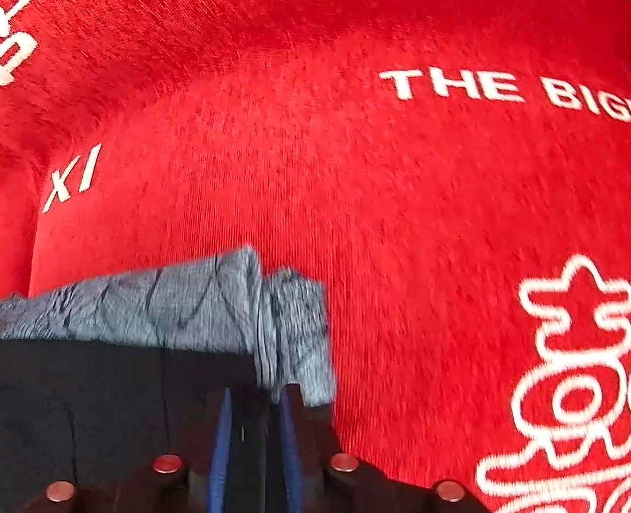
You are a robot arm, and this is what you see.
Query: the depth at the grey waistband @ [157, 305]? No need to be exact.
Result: It's about 5 inches away.
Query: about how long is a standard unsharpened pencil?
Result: it's about 19 cm long, or roughly 7.5 inches.
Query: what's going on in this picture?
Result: a dark gripper is over a black piece of cloth with a wrinkled grey band, lying on red fabric with white lettering and designs.
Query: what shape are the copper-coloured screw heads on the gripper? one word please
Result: round
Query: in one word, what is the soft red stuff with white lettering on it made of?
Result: fabric
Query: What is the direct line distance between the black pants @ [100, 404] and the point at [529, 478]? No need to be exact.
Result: roughly 9 inches
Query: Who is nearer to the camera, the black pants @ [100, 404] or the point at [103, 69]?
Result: The black pants @ [100, 404] is closer to the camera.
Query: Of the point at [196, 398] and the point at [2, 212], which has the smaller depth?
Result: The point at [196, 398], I think.
